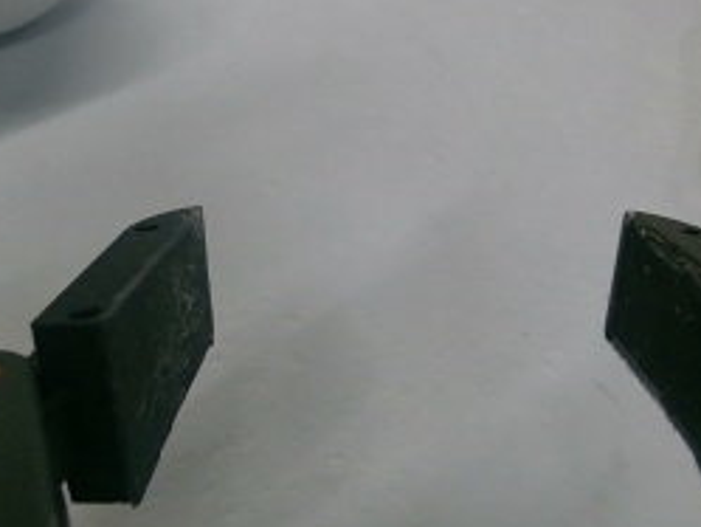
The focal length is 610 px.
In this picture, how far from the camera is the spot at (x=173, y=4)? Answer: It's 181 mm away.
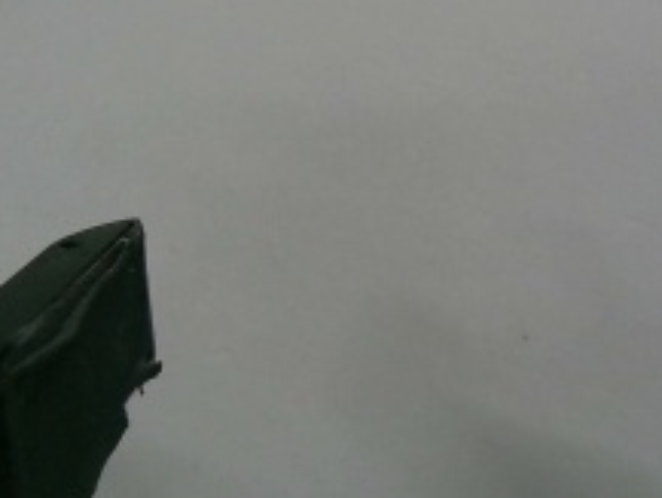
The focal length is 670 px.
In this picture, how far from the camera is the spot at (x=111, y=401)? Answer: It's 84 mm away.
